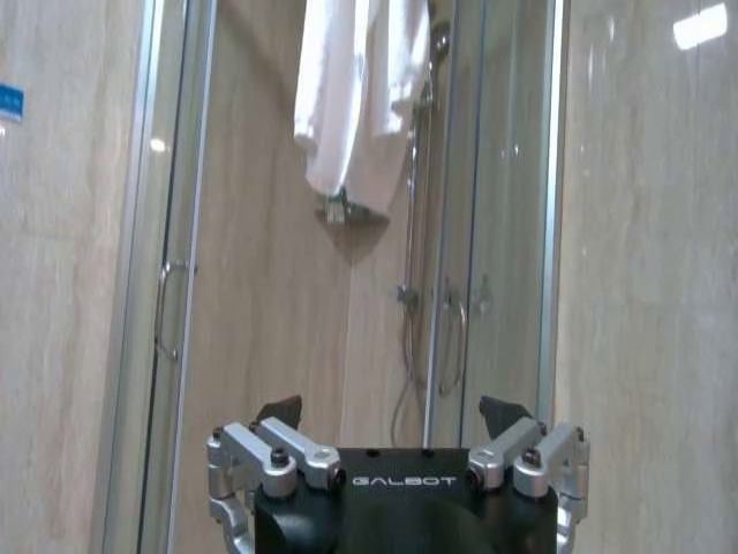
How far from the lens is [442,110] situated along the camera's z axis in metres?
1.282

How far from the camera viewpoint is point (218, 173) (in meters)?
1.248

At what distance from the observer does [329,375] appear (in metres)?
1.547

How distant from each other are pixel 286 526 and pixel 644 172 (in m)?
1.041

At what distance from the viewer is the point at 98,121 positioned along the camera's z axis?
103.2cm

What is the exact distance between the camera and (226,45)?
126.0 centimetres

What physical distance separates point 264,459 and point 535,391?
101.3cm

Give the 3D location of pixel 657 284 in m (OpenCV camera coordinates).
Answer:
(0.646, 0.005, 0.841)

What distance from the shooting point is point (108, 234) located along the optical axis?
3.439ft

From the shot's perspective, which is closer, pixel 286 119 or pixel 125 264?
pixel 125 264

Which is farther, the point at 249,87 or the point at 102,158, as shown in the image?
the point at 249,87

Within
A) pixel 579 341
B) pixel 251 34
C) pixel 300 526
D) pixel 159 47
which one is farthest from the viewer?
pixel 251 34

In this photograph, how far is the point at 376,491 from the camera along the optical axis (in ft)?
0.397

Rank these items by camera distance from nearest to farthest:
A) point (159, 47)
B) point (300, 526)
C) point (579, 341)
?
point (300, 526) → point (579, 341) → point (159, 47)

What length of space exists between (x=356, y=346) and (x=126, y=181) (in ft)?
2.931

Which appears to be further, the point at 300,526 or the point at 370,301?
the point at 370,301

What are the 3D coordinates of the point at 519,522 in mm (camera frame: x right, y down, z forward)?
(45, 55, 114)

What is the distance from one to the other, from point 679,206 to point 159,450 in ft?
3.887

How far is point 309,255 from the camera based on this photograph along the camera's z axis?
4.878ft

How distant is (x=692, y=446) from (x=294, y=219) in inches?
49.16

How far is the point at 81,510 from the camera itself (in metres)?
1.010

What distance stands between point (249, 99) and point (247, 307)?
0.546m

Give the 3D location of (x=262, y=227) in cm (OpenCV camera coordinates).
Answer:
(-39.3, -14.6, 135.6)
